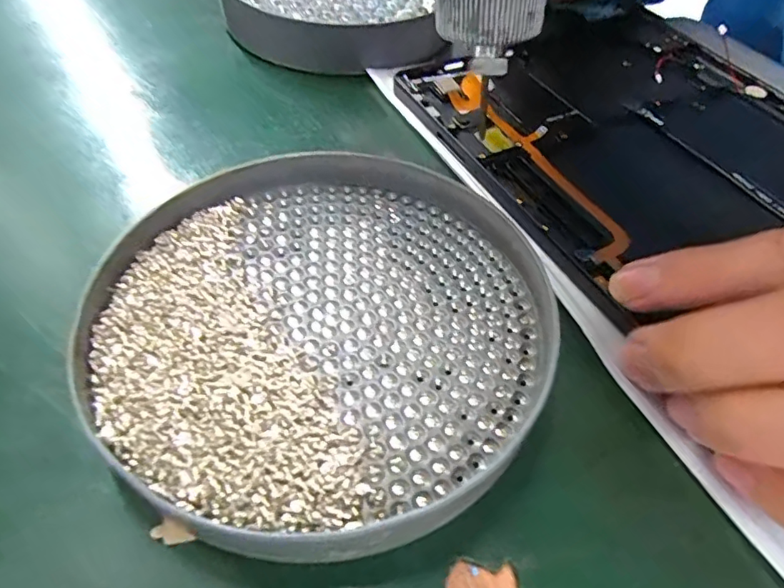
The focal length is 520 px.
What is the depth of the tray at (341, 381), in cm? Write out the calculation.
Edges: (69, 353), (559, 353)
Real span ≈ 13.0 cm
Span in the image = 559 - 69 = 490 px
Distance from the camera = focal length · real span / span in the image = 520 · 13.0 / 490 = 13.8 cm
